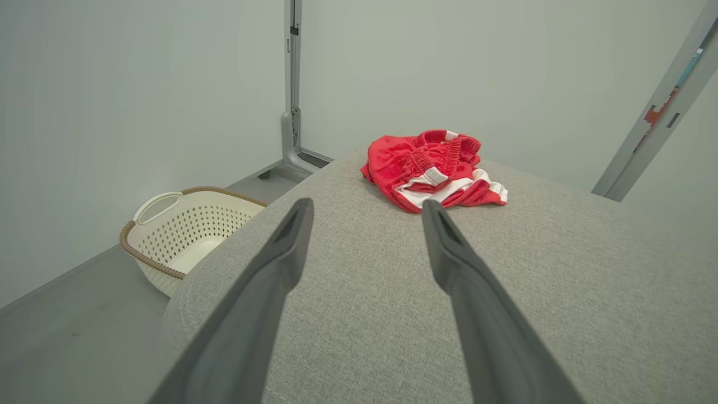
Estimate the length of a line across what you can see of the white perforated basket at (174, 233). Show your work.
True size ≈ 24.4 cm
Edge pixels: (140, 266), (222, 188)
Size in pixels = √((222 − 140)² + (266 − 188)²) = 113 px
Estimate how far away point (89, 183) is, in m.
0.493
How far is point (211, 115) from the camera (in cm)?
68.1
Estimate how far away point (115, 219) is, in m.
0.556
